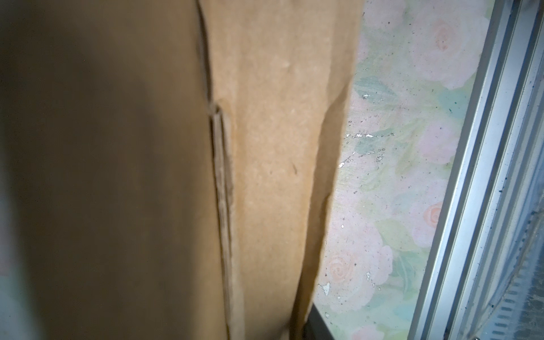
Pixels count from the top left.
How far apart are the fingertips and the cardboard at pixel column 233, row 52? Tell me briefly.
Estimated at 9.5cm.
